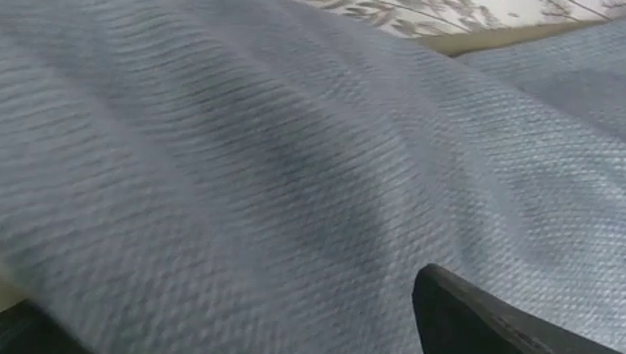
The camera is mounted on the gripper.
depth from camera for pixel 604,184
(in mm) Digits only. 234
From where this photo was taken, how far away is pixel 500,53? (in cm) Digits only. 31.2
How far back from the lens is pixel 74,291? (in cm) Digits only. 10.4
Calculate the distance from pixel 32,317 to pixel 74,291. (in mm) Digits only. 9
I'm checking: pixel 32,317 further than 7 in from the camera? No.
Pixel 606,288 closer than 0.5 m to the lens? Yes.
